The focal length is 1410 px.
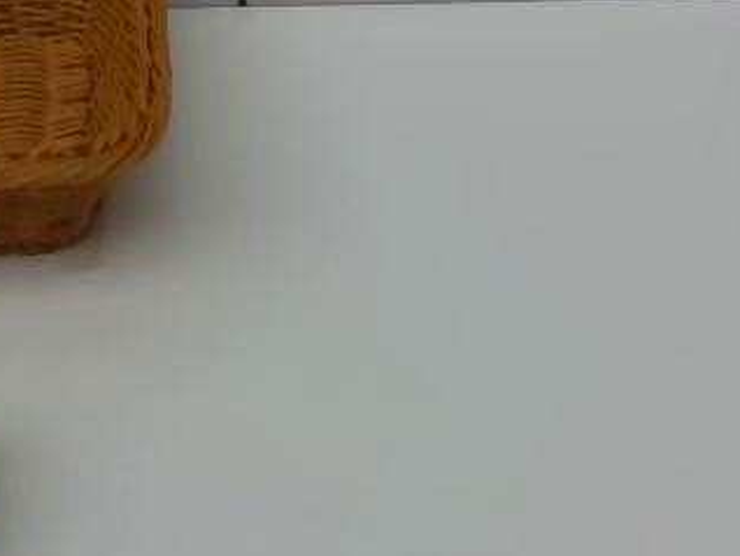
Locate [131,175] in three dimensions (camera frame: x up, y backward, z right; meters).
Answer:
(0.043, -0.585, -0.099)

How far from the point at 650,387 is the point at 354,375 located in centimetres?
10.6

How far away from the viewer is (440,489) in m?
0.479

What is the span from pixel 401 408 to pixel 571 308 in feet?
0.284

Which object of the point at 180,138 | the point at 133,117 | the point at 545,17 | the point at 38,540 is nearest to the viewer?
the point at 38,540

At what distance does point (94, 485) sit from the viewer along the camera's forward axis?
0.465m

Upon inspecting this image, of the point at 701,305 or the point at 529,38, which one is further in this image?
the point at 529,38

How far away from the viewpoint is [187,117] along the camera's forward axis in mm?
617

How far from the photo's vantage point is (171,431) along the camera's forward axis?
0.486m

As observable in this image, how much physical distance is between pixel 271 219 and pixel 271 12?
0.488 ft

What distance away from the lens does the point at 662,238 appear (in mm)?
584

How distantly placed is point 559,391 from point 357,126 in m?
0.167

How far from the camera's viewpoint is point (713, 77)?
2.195 feet

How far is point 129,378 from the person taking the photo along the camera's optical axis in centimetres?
50.3

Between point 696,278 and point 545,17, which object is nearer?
point 696,278

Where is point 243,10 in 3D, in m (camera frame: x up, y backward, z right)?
(0.127, -0.681, -0.061)

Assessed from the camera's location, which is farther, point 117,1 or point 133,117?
point 117,1

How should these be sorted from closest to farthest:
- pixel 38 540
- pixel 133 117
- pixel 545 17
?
1. pixel 38 540
2. pixel 133 117
3. pixel 545 17

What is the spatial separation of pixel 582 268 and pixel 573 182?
0.054 metres

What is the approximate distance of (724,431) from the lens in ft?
1.675

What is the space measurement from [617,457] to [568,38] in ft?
0.836

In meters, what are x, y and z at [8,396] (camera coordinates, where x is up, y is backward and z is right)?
(-0.042, -0.491, -0.128)

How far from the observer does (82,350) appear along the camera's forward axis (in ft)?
1.674
